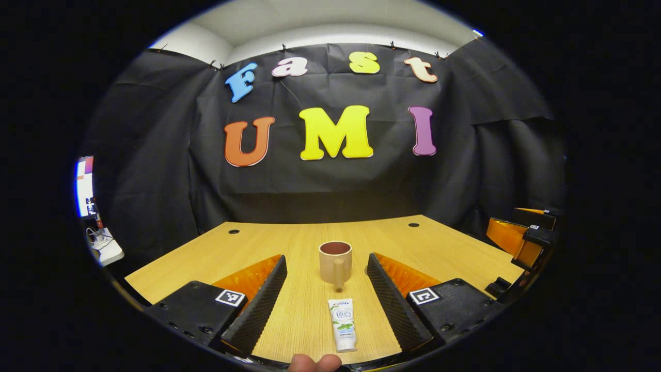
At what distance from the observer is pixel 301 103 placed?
2.321ft

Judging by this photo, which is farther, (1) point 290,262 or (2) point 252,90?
(2) point 252,90

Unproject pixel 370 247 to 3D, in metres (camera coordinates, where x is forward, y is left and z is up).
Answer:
(0.487, -0.133, -0.208)

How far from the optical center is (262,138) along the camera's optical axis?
2.404 ft

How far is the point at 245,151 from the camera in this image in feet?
2.41

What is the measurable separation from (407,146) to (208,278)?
0.97m

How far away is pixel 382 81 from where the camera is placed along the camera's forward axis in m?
0.70

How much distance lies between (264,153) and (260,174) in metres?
0.12

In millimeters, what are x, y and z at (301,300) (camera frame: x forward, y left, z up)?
(256, 55, -248)

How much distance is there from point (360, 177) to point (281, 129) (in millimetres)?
465

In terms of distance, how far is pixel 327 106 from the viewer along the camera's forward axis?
714mm

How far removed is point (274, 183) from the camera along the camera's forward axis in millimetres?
756

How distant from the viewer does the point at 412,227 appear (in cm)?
63.4

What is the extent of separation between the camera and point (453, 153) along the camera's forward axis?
0.67 metres

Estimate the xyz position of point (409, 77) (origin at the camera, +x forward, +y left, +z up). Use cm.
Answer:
(70.8, -50.6, 80.9)

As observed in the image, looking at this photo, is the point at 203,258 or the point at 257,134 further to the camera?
the point at 257,134

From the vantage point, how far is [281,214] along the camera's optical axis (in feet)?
2.55

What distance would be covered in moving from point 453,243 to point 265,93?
1157mm

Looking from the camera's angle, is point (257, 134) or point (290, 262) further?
point (257, 134)

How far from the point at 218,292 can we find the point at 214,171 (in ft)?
2.91

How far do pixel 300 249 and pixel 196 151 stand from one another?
2.778 feet
